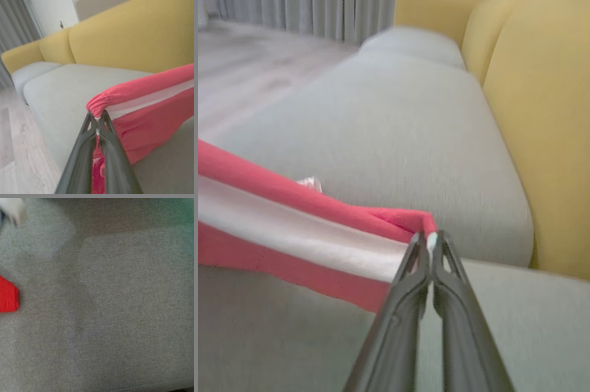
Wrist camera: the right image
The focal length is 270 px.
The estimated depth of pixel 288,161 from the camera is 17.0 inches.
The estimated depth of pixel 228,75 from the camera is 69.2 inches.
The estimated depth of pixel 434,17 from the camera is 86.6 inches.
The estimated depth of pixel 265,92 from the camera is 63.4 inches.
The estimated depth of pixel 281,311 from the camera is 8.1 inches.
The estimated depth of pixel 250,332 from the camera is 7.5 inches.
